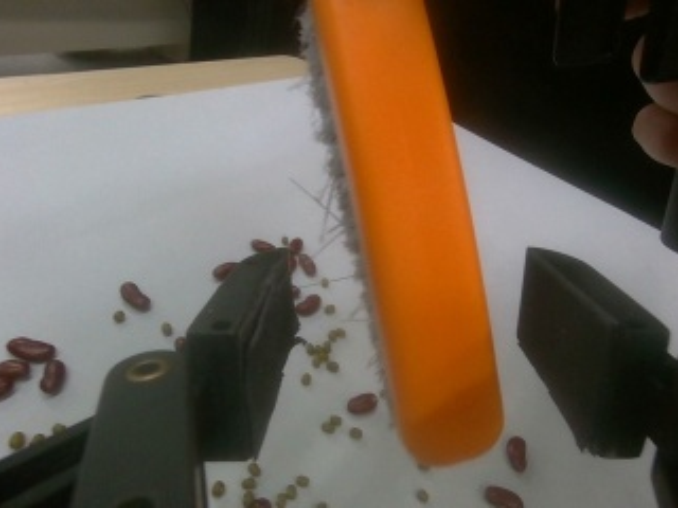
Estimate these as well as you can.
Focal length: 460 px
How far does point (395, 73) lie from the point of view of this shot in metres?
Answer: Approximately 0.088 m.
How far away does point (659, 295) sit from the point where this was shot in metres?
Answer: Approximately 0.336 m.
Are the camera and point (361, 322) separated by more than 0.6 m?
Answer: Nope.
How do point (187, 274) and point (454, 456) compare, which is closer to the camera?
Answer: Point (454, 456).
